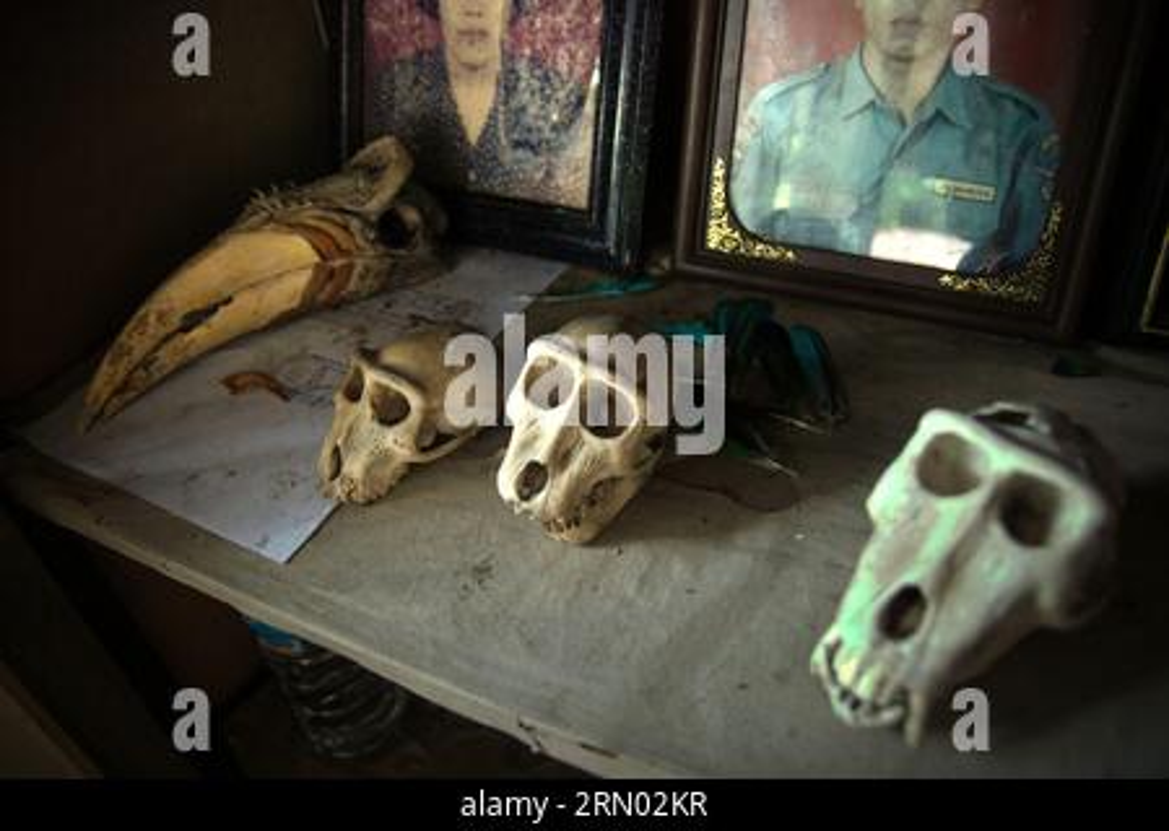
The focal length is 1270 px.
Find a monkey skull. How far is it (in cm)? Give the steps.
Location: (578, 434)
Edges: (567, 541), (590, 318)
Apparent span = sqrt((590 - 567)^2 + (541 - 318)^2) = 224 px
Real span: about 9.7 cm
Distance = focal length * real span / apparent span = 1270 * 9.7 / 224 = 55.0 cm
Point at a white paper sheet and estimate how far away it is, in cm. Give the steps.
Location: (268, 432)
Edges: (123, 489), (559, 266)
Apparent span = sqrt((559 - 123)^2 + (489 - 266)^2) = 490 px
Real span: about 24.3 cm
Distance = focal length * real span / apparent span = 1270 * 24.3 / 490 = 63.0 cm
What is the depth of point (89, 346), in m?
0.666
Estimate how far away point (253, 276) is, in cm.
66.7
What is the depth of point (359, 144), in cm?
74.8
